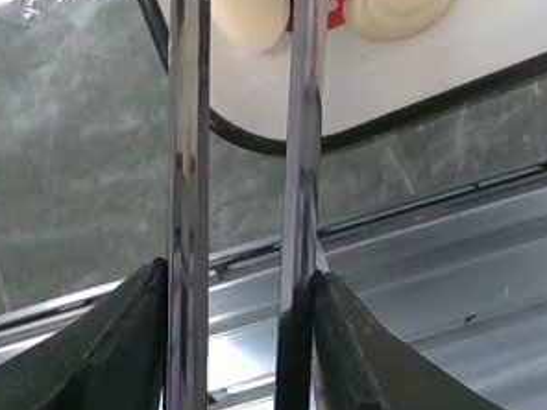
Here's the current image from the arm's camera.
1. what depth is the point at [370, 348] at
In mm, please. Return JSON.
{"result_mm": 100}
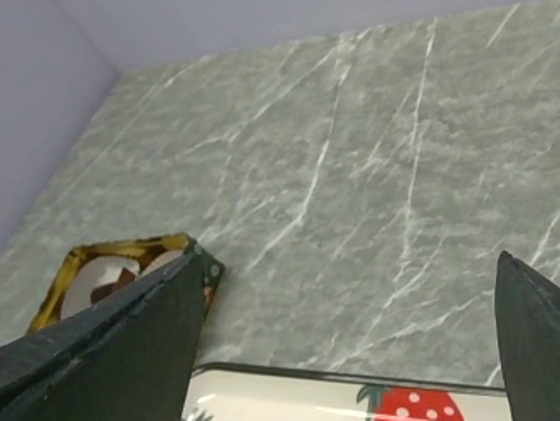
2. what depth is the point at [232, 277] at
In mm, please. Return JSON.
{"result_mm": 623}
